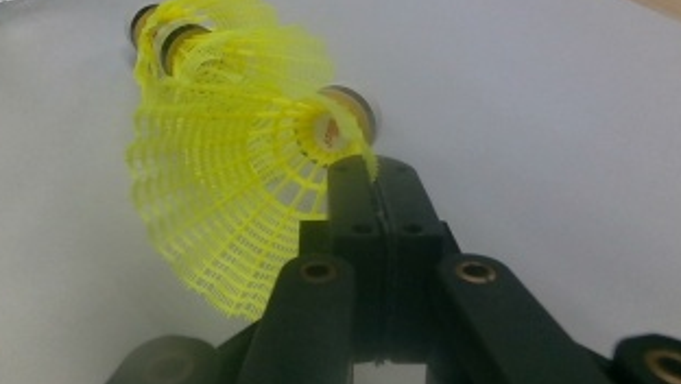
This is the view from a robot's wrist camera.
Taking pixel [555, 164] as the reference, pixel [448, 60] is farther away by 1.5 inches.
Pixel [374, 92] appears at a camera distance of 8.8 inches.
Measured from the camera, pixel [99, 358] is 5.7 inches away.
Pixel [647, 116] has a depth from the camera of 8.9 inches.
Relative to the camera, pixel [295, 5] sits at a depth of 10.4 inches.
Seen from the camera, pixel [481, 206] lies at a depth of 7.5 inches.
